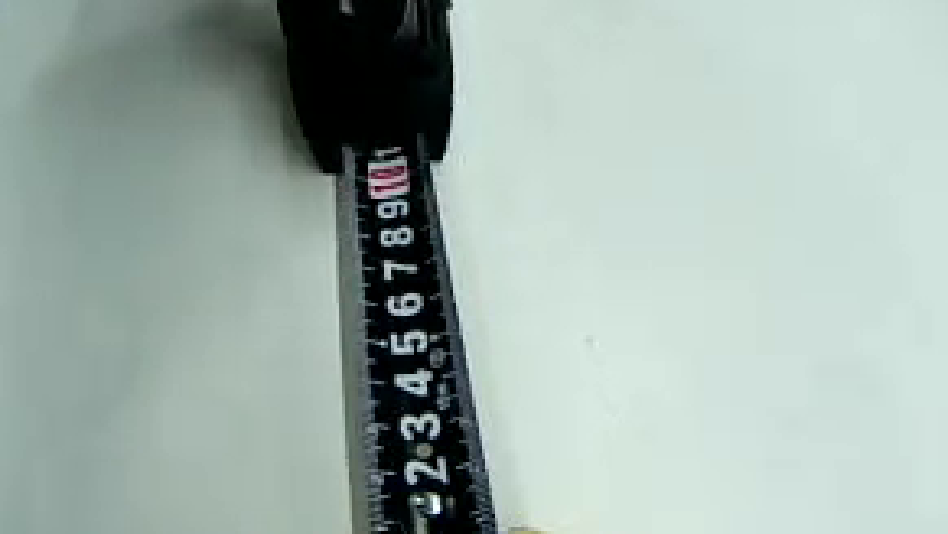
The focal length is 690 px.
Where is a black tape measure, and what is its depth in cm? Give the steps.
Position in the image: (425, 457)
Edge pixels: (355, 380), (464, 359)
Size in pixels = √((464 - 355)² + (380 - 359)²) = 111 px
Real size ≈ 2.3 cm
Distance = focal length · real size / size in pixels = 690 · 2.3 / 111 = 14.3 cm
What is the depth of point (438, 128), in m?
0.18
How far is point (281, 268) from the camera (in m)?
0.17
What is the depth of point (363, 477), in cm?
13.7
